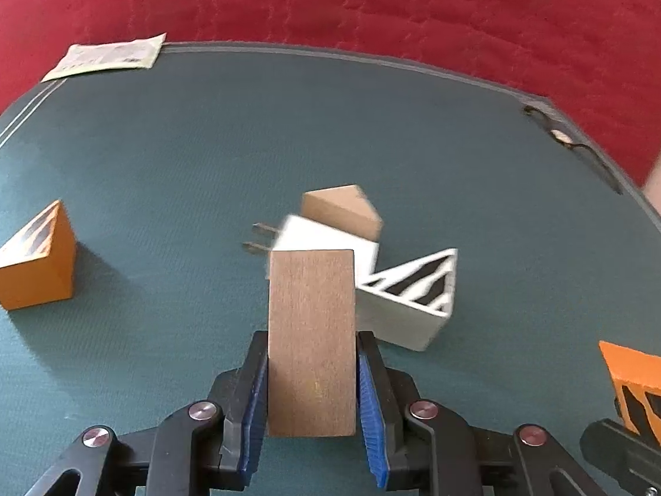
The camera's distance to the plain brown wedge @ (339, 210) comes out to 16.9 centimeters.
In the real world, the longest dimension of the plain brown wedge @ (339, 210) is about 3.8 centimeters.
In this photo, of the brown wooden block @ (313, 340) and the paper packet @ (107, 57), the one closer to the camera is the brown wooden block.
